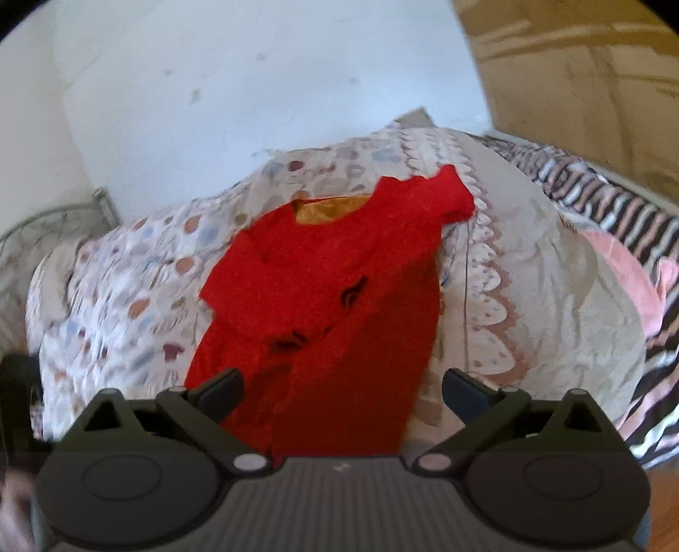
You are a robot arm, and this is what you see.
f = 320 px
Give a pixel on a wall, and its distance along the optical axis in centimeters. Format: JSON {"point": [254, 85], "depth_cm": 126.9}
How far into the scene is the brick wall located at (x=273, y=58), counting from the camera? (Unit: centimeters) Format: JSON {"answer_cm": null}
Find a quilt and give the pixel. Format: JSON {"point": [530, 271]}
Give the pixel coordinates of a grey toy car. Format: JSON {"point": null}
